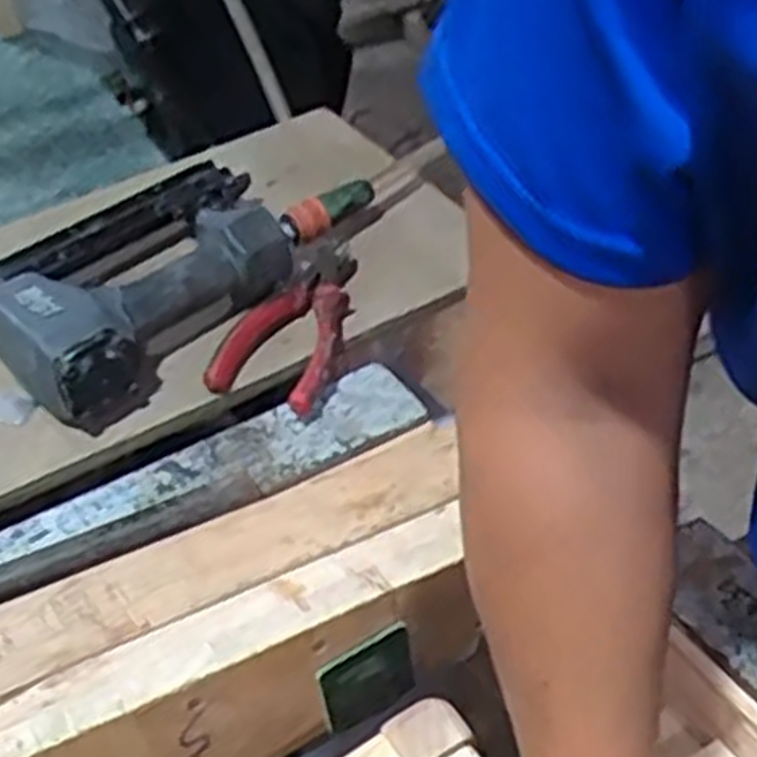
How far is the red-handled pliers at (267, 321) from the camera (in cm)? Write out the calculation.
Opposite edges: (344, 247), (211, 393)
Physical span parallel to the image plane ≈ 13.3 cm
Span in pixels = √((344 - 211)² + (393 - 247)²) = 197 px
Focal length ≈ 1060 px
Depth = focal length · physical span / span in pixels = 1060 · 13.3 / 197 = 71.6 cm
